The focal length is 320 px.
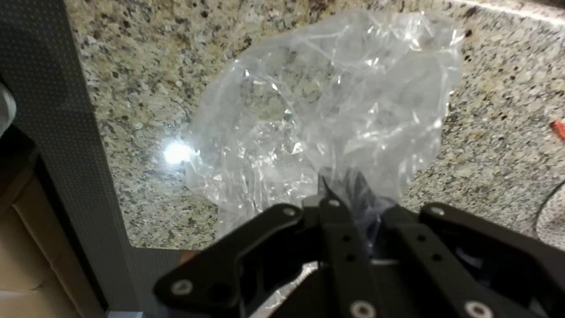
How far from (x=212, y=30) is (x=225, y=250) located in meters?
0.293

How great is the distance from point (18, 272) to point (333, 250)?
218.3cm

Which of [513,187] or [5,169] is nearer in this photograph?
[513,187]

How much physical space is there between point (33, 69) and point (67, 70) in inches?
5.30

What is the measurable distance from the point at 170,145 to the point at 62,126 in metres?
1.450

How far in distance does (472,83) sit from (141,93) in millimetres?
400

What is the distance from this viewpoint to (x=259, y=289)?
10.9cm

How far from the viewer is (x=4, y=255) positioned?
1573 mm

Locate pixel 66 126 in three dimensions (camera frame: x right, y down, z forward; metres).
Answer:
(-1.048, -0.158, 1.557)

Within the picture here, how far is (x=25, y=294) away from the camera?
1823mm

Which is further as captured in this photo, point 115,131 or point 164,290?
point 115,131

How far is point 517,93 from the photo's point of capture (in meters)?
0.410

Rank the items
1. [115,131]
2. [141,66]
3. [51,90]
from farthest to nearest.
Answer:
[51,90], [115,131], [141,66]

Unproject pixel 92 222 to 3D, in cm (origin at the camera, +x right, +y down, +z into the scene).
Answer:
(-121.5, 39.8, 205.1)

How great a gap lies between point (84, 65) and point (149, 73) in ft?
0.223

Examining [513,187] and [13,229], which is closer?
[513,187]

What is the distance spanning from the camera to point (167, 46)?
0.346m

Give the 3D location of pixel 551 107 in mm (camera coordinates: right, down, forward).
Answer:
(352, -70, 427)

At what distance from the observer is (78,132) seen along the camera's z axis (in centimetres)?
158.4

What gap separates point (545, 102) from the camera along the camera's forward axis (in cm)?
42.2

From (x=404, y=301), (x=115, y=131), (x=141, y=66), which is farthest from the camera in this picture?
(x=115, y=131)

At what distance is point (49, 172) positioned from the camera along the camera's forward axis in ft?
5.714

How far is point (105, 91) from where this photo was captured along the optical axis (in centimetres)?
37.8
